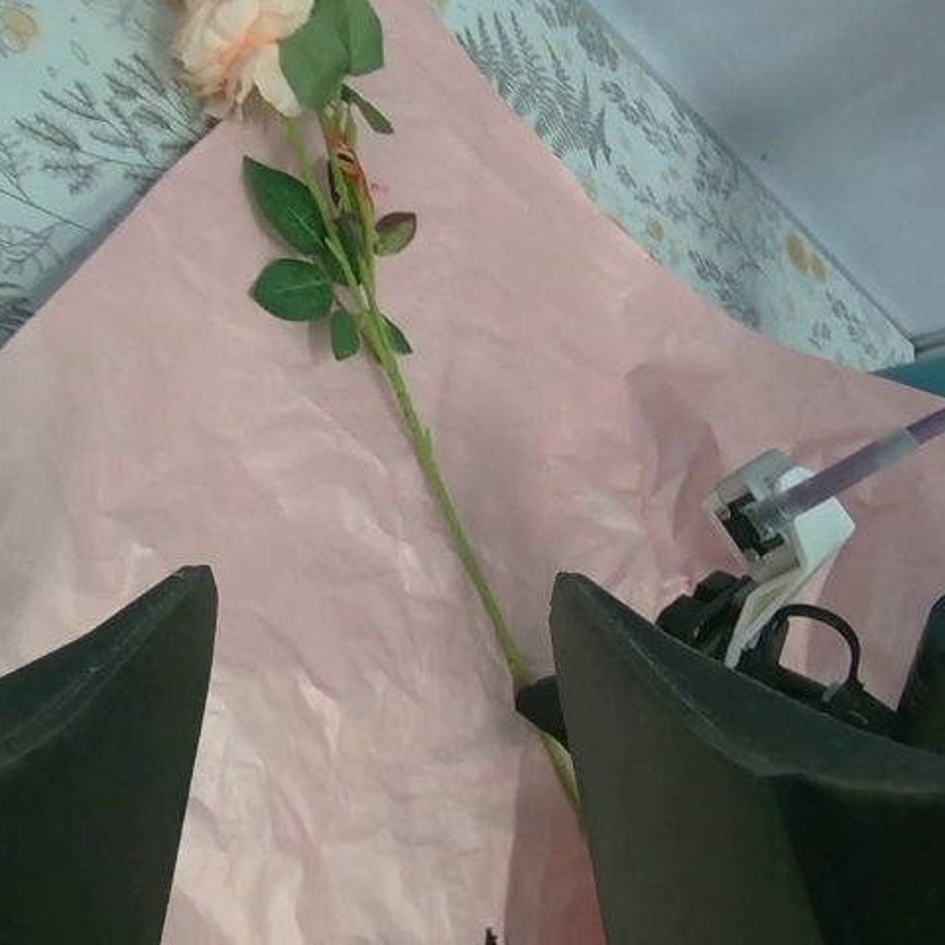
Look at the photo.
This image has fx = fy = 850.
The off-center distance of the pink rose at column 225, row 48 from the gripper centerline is 7.2 cm to the left.
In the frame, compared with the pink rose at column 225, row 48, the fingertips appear lower.
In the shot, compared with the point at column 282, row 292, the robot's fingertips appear lower.
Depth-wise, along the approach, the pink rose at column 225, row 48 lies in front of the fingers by 28.5 cm.
